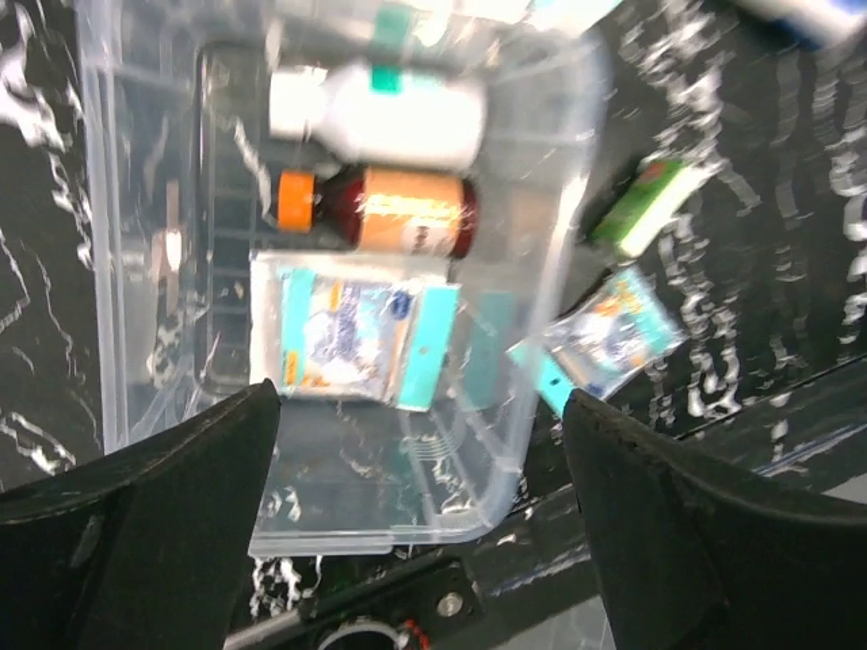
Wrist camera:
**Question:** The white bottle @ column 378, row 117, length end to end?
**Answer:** 10.1 centimeters

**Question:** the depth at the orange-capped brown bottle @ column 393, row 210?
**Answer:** 25.9 centimeters

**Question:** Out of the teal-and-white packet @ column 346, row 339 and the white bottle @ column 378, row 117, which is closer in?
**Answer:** the white bottle

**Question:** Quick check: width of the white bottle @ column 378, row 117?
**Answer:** 4.4 centimeters

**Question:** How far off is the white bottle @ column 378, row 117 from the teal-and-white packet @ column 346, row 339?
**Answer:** 11.3 centimeters

